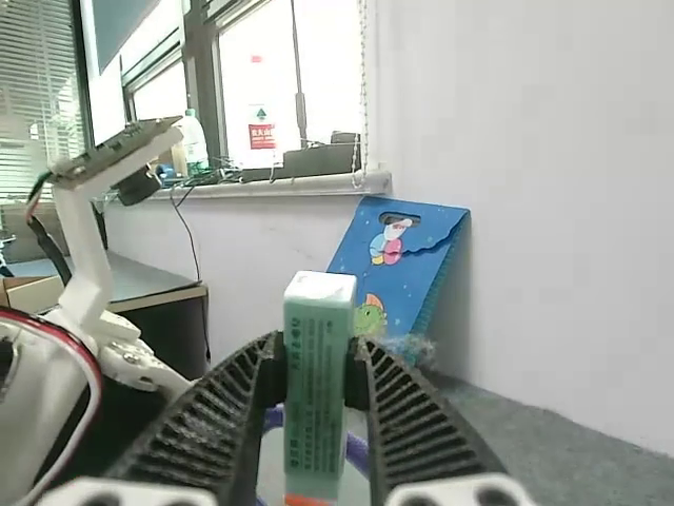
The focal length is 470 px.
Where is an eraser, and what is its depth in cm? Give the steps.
Position in the image: (317, 391)
Edge pixels: (286, 386), (343, 390)
Apparent size = √((343 - 286)² + (390 - 386)²) = 57 px
Real size ≈ 1.5 cm
Depth = focal length · real size / apparent size = 470 · 1.5 / 57 = 12.4 cm
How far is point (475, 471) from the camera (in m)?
0.08
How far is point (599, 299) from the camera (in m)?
0.47
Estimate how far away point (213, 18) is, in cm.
119.6
